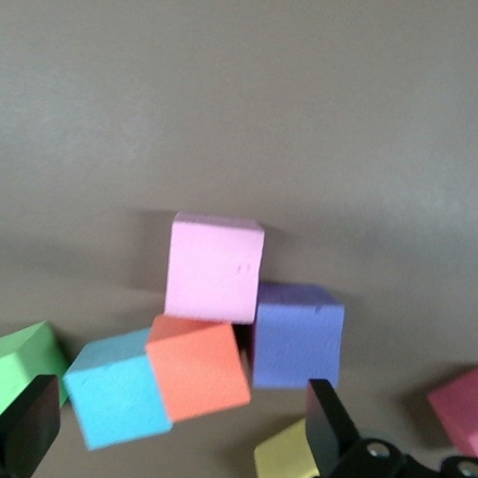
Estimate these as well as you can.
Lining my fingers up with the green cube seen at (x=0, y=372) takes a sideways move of 5 in left.
